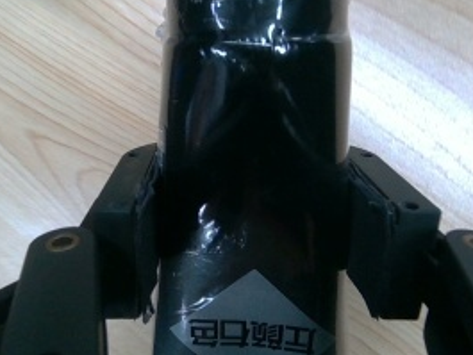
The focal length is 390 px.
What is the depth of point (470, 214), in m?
0.140
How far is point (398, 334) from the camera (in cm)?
14.5
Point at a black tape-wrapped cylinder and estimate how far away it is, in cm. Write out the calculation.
Location: (254, 120)
Opposite edges: (159, 149), (344, 154)
Size in the image = sqrt((344 - 159)^2 + (154 - 149)^2) = 185 px
True size: about 3.9 cm
Distance = focal length * true size / size in the image = 390 * 3.9 / 185 = 8.2 cm
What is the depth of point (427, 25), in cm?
14.4
